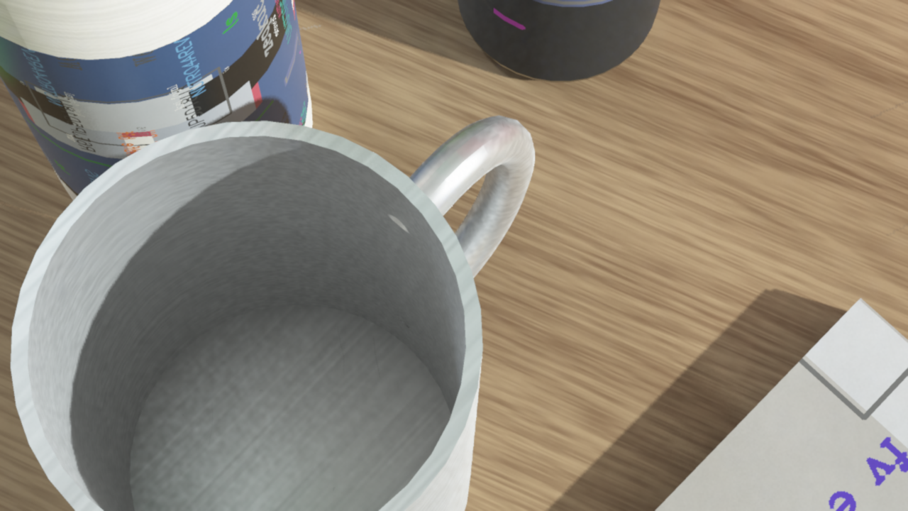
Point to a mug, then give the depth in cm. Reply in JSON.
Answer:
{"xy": [265, 323], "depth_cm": 41.6}

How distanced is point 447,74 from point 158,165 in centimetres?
13.9

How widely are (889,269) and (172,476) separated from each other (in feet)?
0.60

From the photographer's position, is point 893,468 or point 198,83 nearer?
point 198,83

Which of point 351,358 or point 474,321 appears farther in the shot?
point 351,358

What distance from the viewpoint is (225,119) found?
36.7cm

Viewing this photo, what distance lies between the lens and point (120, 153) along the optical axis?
368 mm

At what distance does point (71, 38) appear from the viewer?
1.033 ft

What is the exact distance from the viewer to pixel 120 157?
0.37m

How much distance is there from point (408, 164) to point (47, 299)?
0.14m

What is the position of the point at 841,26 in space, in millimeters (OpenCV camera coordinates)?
(102, -60, 448)

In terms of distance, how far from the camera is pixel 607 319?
421 millimetres

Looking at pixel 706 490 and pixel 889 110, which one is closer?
pixel 706 490

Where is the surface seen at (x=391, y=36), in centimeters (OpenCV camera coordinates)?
(-1.6, -5.7, 44.5)

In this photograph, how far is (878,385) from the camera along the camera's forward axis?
403 millimetres

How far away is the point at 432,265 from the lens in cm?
33.1

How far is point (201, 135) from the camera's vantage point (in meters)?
0.32

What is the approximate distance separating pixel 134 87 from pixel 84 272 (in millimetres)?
38
